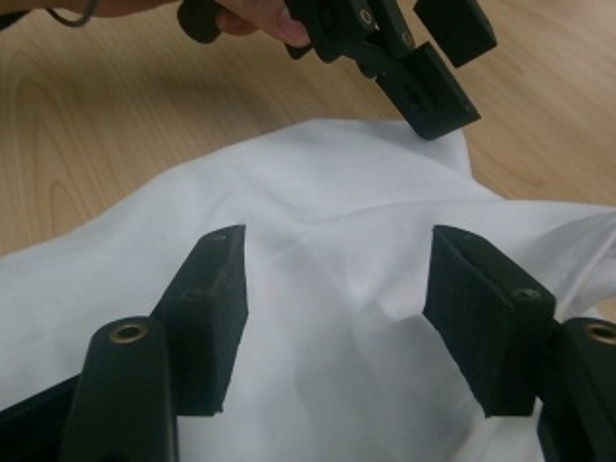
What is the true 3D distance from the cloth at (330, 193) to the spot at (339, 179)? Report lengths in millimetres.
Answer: 10 millimetres
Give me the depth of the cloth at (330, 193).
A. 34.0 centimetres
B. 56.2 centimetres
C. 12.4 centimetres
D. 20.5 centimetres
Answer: D
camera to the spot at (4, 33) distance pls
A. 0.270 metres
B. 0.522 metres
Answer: A
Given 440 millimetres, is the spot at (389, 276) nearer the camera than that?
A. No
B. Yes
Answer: B
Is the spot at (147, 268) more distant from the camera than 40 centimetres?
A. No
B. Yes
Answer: A
